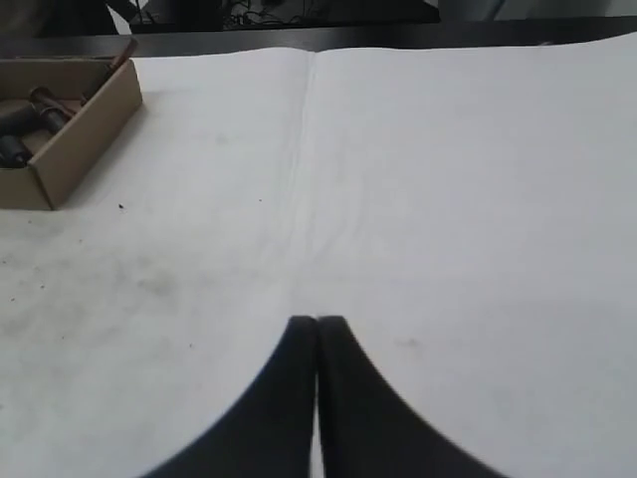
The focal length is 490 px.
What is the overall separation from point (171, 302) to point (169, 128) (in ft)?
0.568

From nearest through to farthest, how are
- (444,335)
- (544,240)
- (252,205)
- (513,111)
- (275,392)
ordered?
(275,392)
(444,335)
(544,240)
(252,205)
(513,111)

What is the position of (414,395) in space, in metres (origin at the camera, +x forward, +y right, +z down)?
(0.223, 0.043, 0.081)

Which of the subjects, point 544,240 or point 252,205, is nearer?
point 544,240

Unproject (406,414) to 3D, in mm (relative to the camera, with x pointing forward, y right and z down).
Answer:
(77, 14, 31)

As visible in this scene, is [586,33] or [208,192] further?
[586,33]

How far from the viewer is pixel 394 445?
0.068 metres

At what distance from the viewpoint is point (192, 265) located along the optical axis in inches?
11.19

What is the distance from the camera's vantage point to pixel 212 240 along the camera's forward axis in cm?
29.8

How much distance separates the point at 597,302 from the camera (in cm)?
25.5

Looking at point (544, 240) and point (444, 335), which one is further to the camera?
point (544, 240)

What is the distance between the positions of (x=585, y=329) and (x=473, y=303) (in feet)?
0.176

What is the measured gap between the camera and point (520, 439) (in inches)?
8.18

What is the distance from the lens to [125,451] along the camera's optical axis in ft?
0.691

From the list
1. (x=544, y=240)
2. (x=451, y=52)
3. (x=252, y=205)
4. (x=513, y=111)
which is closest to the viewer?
(x=544, y=240)

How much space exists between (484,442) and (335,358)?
14.7 cm

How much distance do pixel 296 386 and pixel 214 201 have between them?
25.1cm

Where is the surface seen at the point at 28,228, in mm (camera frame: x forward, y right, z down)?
(313, -185, 7)

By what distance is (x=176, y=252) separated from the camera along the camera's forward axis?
0.293m

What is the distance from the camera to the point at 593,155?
13.38 inches

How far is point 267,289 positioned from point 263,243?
0.035m

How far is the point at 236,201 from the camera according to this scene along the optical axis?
1.059ft

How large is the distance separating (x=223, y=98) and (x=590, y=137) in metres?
0.288
